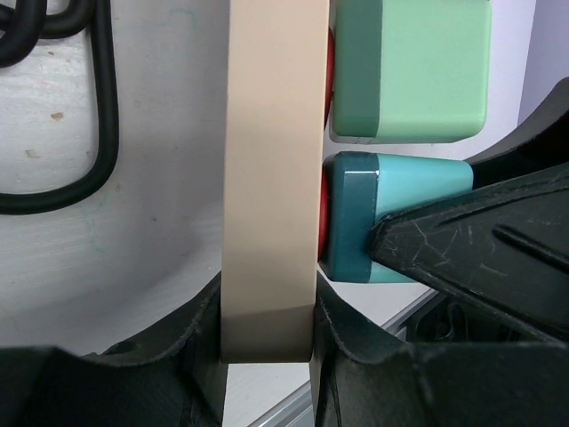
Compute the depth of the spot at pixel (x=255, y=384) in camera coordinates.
approx. 8.3 inches
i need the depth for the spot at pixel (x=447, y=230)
approx. 4.0 inches
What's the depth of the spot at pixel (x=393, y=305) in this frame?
approx. 13.0 inches
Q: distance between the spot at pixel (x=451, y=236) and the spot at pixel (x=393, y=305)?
approx. 9.7 inches
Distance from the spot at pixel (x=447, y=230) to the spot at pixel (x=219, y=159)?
approx. 4.2 inches
